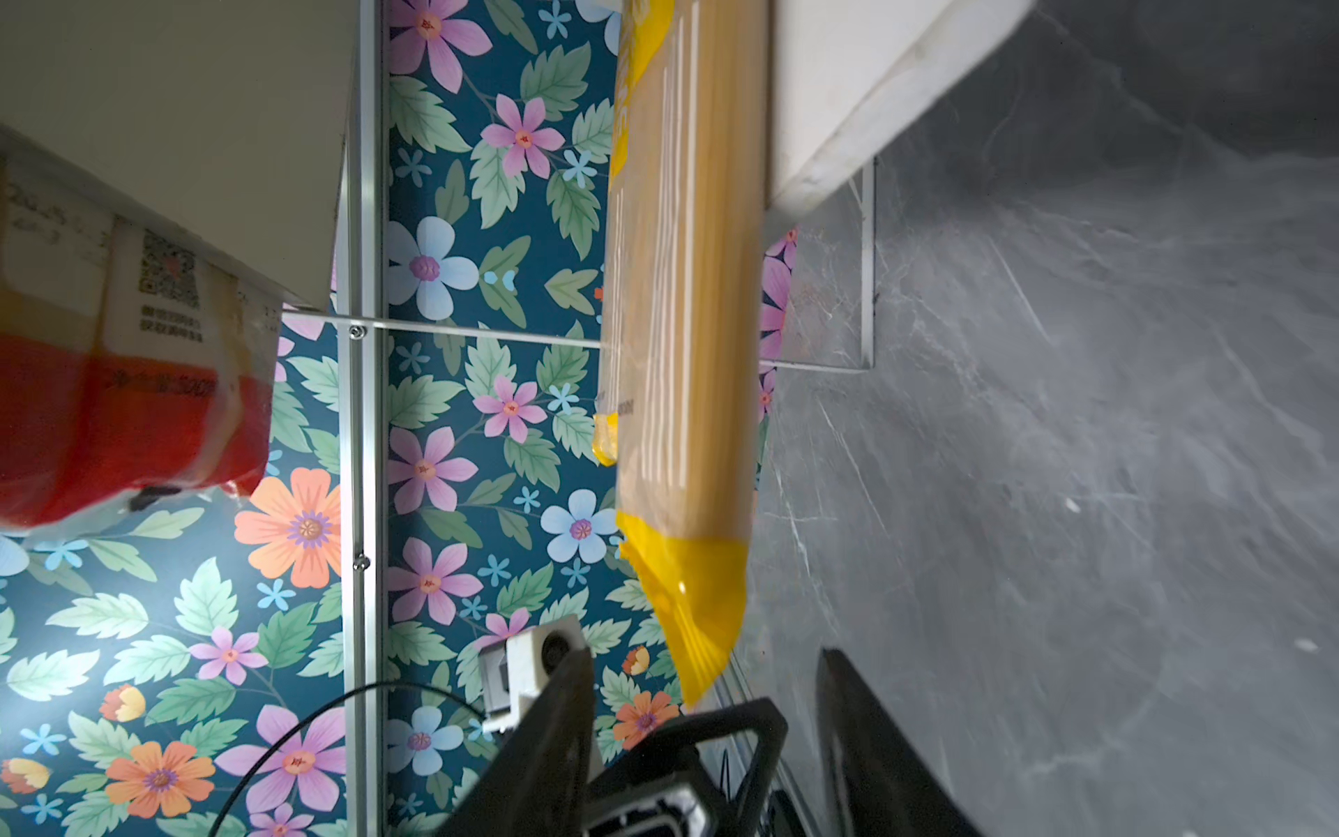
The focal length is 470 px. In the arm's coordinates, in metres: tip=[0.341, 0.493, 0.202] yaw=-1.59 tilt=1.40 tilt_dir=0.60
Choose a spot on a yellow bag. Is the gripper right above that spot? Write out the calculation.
Yellow bag: pixel (676, 423)
Going straight down, the gripper lands at: (703, 671)
Offset right in the picture: about 0.009 m, after correcting for the viewing angle (in raw pixels, the point is left of the landing spot)
Offset up in the picture: about 0.046 m
Picture right, in the arm's axes = (cos(yaw), sin(yaw)) = (cos(-1.59), sin(-1.59)) = (-0.019, -1.000)
Picture up, in the arm's axes = (-sin(yaw), cos(yaw)) = (1.000, -0.019)
Move = offset right * picture right + offset up * picture up = 0.009 * (-0.019, -1.000) + 0.046 * (1.000, -0.019) = (0.046, -0.010) m
Goal = tip + move = (0.341, 0.493) + (0.046, -0.010) = (0.387, 0.483) m
Length of the move = sqrt(0.046^2 + (-0.010)^2) = 0.047 m
Lined up (within 0.02 m)? 0.047 >= 0.02, so no
